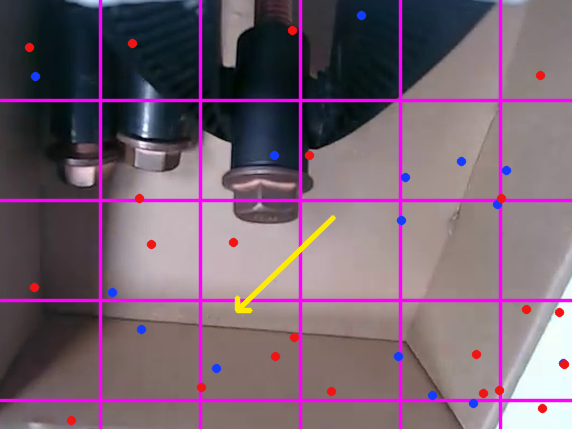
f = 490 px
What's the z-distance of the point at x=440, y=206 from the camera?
17.9 centimeters

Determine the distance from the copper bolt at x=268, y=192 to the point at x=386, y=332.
11.2 centimeters

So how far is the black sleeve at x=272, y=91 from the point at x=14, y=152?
7.2 centimeters

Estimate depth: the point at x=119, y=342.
16.4 centimeters

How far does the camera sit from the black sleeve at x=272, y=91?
11.6 centimeters

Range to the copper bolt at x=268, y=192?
11.2 centimeters

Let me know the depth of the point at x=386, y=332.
20.0 centimeters

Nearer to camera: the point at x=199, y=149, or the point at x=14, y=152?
The point at x=14, y=152

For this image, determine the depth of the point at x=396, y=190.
17.3 centimeters

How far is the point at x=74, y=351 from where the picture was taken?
15.5 centimeters

